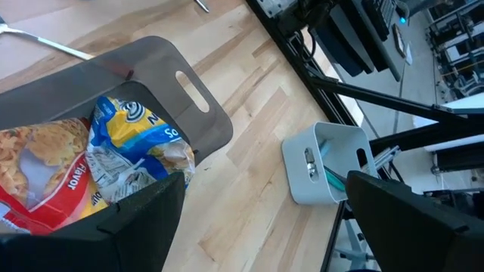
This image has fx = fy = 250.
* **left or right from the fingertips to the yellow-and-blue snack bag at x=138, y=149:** left
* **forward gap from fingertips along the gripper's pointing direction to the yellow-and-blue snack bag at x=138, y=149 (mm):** 77
